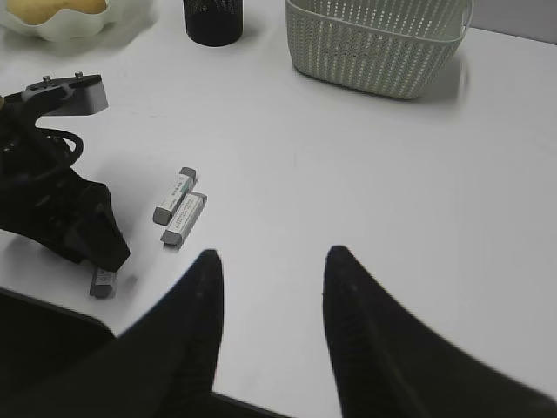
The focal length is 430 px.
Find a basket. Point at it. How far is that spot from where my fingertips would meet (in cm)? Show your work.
Where the fingertips would meet: pixel (276, 282), depth ≈ 12.1 cm
Basket: pixel (379, 47), depth ≈ 44.0 cm
Forward = object depth - fingertip depth = 44.0 - 12.1 = 31.9 cm
Right of the fingertips ≈ 10.3 cm
Down from the fingertips ≈ -17.5 cm
Straight-line distance = √(forward² + right² + down²) = √(31.9² + 10.3² + (-17.5)²) = 37.8 cm
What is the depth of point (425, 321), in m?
0.333
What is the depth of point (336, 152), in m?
0.437
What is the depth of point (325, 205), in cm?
39.7
